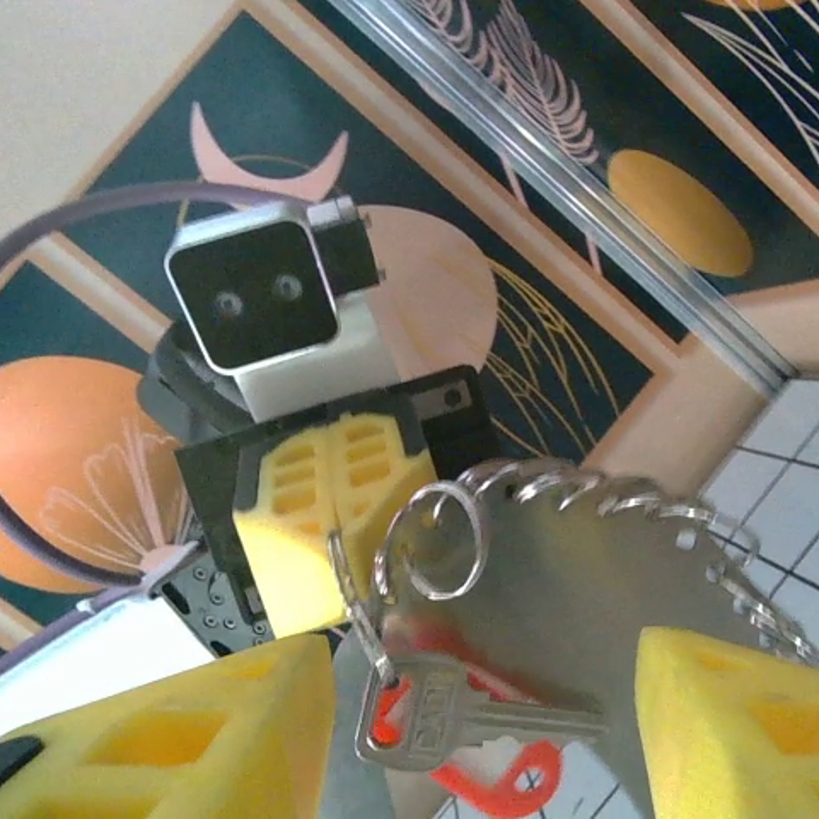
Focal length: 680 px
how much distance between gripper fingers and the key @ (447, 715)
approx. 3.9 centimeters

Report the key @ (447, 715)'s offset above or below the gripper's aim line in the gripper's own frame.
3.4 centimeters down

